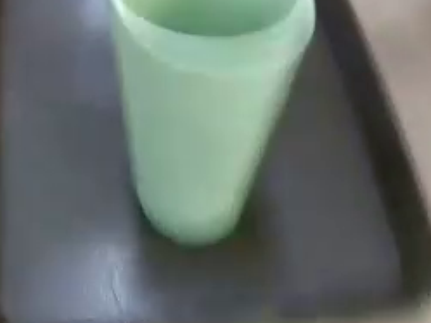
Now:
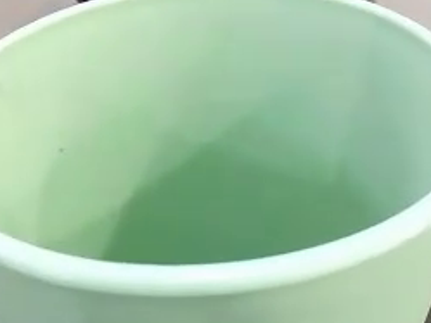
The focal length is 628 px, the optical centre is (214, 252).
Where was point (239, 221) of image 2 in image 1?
[215, 19]
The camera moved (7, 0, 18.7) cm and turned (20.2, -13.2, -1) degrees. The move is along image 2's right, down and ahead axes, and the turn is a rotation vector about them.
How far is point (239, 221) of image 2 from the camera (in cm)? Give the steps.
Match in image 1: (215, 19)
Lens distortion: too large to triangulate
Depth ≈ 13.4 cm
